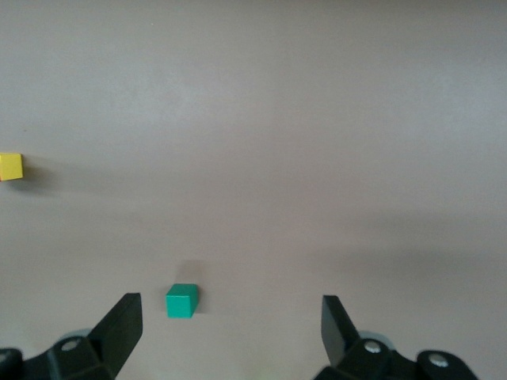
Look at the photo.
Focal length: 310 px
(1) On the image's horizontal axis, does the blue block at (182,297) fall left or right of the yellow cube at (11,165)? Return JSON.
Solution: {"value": "right"}
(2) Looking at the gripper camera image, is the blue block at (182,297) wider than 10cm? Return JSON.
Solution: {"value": false}
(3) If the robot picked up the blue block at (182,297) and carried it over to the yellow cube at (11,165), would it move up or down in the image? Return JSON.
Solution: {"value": "up"}
